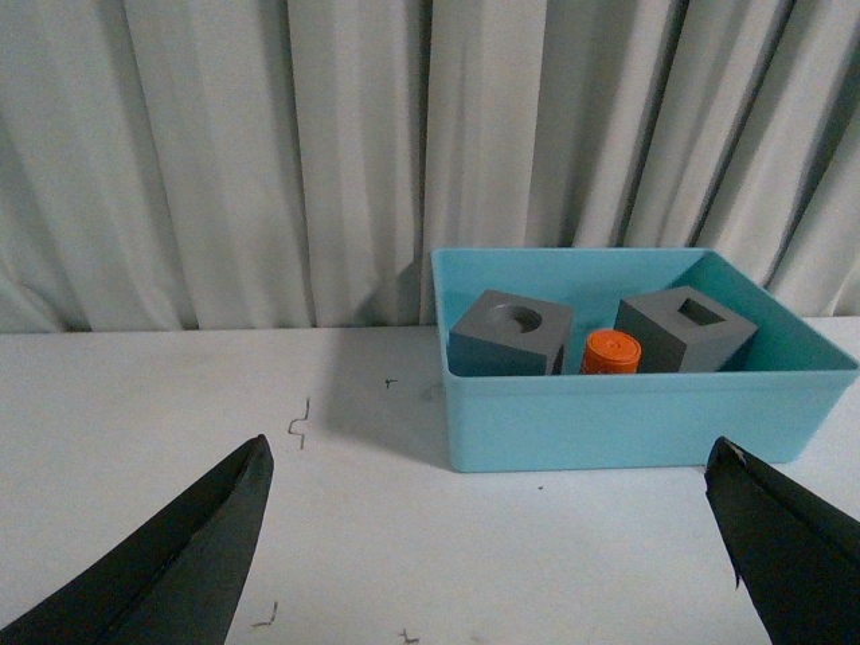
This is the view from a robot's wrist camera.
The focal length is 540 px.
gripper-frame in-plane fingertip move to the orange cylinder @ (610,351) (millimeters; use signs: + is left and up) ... -143, -170
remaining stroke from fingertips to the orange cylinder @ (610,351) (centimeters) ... 30.1
